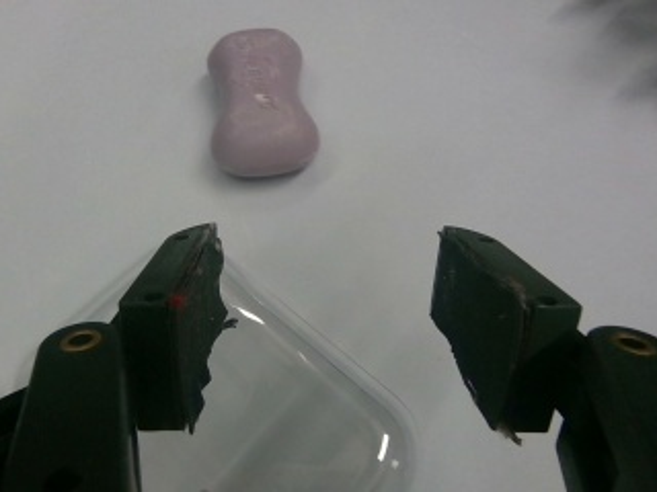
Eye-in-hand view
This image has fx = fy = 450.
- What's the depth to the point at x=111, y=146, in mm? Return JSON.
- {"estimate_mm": 230}
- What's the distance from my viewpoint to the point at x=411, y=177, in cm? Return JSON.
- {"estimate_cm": 22.3}
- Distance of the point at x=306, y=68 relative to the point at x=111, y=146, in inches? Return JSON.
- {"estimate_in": 4.7}
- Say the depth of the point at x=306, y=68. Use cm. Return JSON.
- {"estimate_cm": 26.3}
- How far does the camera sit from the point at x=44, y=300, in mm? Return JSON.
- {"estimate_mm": 185}
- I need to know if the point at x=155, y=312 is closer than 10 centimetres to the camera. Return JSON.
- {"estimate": true}
